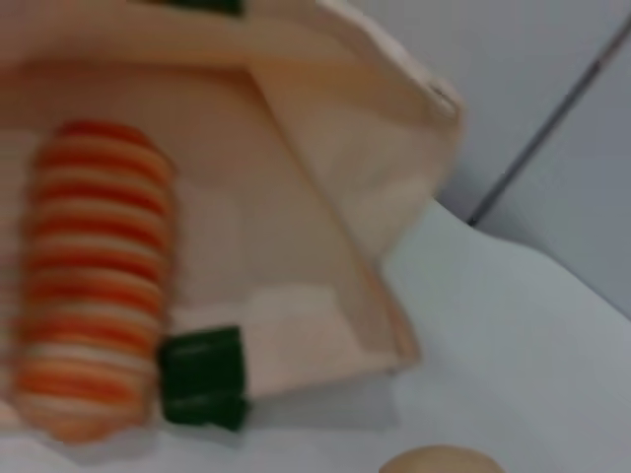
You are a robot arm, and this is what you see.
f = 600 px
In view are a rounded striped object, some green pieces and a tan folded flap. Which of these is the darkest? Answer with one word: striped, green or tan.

Green

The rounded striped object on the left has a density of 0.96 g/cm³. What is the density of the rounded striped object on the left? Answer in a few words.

0.96 g/cm³

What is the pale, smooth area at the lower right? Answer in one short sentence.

It looks like a white surface, such as a tabletop.

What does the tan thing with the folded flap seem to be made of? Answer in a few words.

Cardboard or thick paper

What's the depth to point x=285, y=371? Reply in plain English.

As far as I can tell, point x=285, y=371 is 277 millimetres from the camera.

